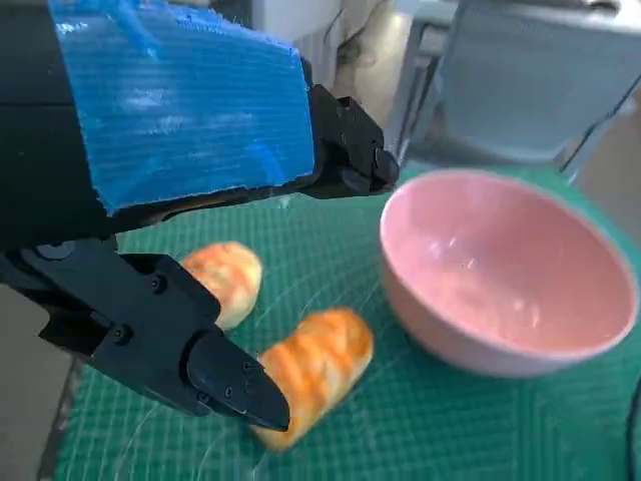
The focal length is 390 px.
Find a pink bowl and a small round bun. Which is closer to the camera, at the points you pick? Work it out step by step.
Pink bowl: pixel (508, 293), depth ≈ 36.5 cm
Small round bun: pixel (225, 280), depth ≈ 31.7 cm
Compare the depths: 31.7 < 36.5
Closer: small round bun
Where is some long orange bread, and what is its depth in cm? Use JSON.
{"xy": [312, 370], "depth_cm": 27.8}
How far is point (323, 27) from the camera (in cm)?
164.1
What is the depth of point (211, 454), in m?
0.266
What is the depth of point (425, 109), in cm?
107.5
